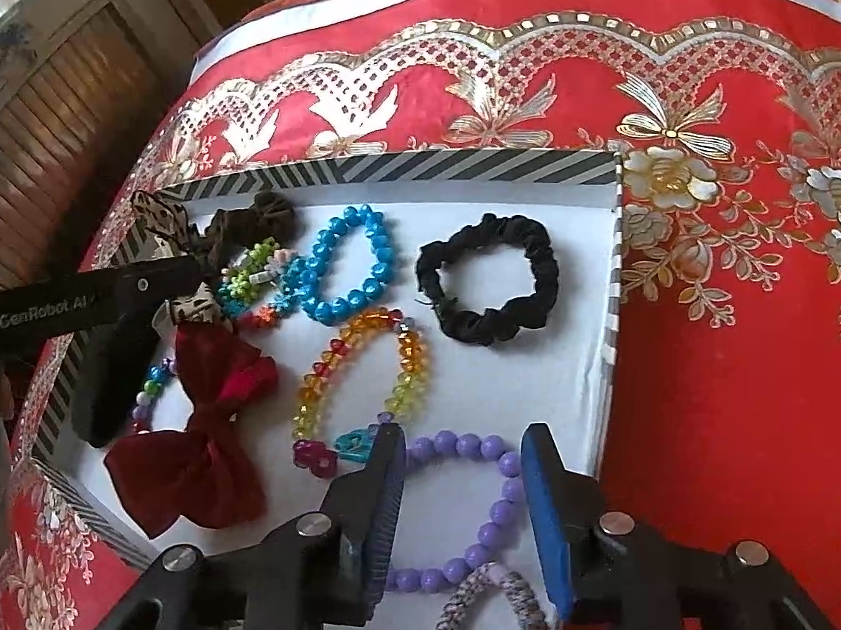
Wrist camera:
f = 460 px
**If paper is unrolled rightward across the image from beyond both, which of the black scrunchie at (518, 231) or the red bow vanishes under it second?
A: the black scrunchie
B: the red bow**
A: the black scrunchie

**Which side edge of the image is the red bow close to, right or left?
A: left
B: right**
A: left

